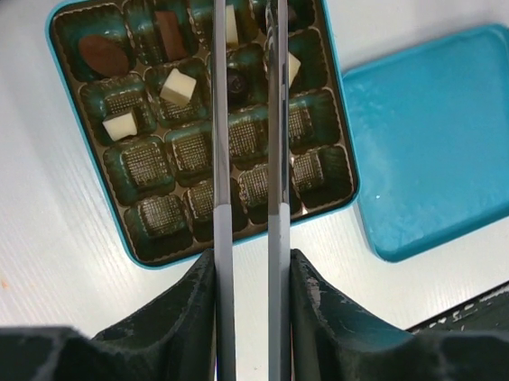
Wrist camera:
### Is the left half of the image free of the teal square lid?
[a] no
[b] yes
[b] yes

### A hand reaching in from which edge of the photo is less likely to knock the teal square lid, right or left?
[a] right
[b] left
[b] left

